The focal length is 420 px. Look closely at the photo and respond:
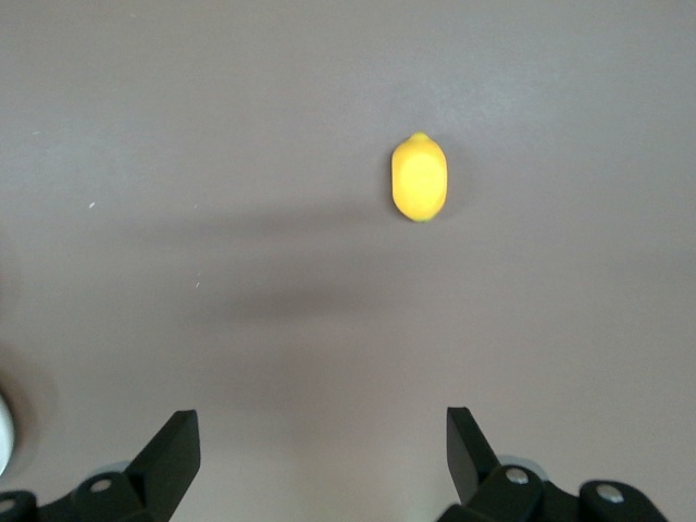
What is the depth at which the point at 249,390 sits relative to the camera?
21.91 inches

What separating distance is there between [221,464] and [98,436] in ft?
0.595

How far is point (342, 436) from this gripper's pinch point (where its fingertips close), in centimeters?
43.6

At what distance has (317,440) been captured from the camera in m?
0.568

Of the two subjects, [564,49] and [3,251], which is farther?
[3,251]

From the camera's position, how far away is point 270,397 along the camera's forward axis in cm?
55.6

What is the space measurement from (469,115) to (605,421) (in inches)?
16.32

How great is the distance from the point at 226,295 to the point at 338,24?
0.335m

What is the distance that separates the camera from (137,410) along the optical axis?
57.9 cm

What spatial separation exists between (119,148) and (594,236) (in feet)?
1.824

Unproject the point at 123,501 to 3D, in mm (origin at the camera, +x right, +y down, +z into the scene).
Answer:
(-53, 55, 96)

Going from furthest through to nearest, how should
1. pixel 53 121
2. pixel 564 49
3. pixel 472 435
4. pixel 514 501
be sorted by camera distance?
pixel 53 121 → pixel 564 49 → pixel 472 435 → pixel 514 501

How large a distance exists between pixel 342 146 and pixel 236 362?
30.5 centimetres

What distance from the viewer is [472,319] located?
1.662 ft

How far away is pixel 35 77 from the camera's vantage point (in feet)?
1.566

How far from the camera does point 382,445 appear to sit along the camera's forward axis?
0.562 m

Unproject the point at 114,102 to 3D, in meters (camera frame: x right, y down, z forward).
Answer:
(-0.270, -0.183, 0.477)

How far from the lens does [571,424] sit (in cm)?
53.1

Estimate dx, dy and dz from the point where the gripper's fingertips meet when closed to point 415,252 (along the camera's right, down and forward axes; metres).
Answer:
(0.087, -0.071, 0.329)

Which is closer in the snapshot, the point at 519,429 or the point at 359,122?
the point at 359,122

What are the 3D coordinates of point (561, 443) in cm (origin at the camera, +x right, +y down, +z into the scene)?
(27.3, 23.3, 53.9)

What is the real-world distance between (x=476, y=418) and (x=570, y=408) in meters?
0.116

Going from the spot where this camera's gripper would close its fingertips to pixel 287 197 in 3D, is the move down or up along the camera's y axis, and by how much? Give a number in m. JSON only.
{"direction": "up", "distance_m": 0.135}

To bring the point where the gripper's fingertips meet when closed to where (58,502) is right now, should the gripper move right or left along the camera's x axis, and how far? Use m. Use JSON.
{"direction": "left", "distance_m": 0.063}

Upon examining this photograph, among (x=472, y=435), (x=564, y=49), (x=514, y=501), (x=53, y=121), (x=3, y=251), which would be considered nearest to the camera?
(x=514, y=501)

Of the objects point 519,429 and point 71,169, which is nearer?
point 71,169

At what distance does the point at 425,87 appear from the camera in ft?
1.466
